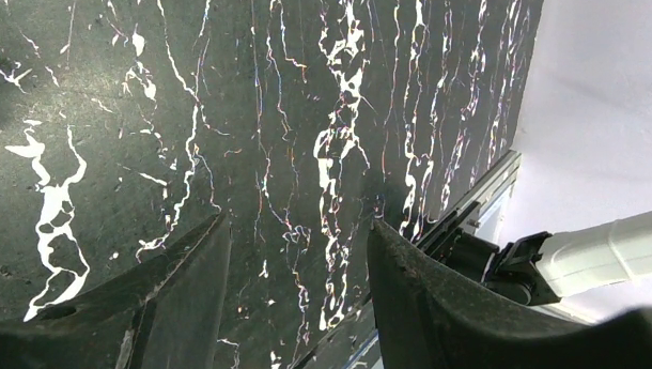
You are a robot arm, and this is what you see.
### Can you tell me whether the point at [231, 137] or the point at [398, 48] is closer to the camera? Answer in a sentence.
Between the point at [231, 137] and the point at [398, 48], the lens is nearest to the point at [231, 137].

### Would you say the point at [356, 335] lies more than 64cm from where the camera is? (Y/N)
N.

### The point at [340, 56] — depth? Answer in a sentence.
The distance from the camera to the point at [340, 56] comes out to 32cm.

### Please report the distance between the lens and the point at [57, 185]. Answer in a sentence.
In this image, the depth of the point at [57, 185] is roughly 19cm.

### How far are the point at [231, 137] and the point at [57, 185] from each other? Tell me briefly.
Straight-line distance, the point at [231, 137] to the point at [57, 185]: 10cm.

